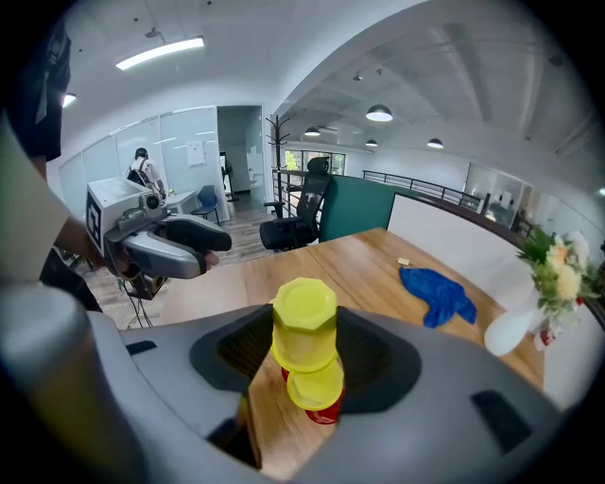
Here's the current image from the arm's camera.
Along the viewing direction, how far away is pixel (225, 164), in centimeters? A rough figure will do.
Approximately 394 cm.
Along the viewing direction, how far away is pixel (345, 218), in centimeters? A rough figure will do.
Approximately 108 cm.
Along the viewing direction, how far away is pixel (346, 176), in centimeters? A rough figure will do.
Approximately 102 cm.
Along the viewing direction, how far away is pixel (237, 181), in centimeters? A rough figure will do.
Approximately 436 cm.
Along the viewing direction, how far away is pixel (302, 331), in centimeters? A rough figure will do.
Approximately 8 cm.
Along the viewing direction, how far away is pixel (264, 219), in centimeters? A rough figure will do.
Approximately 289 cm.
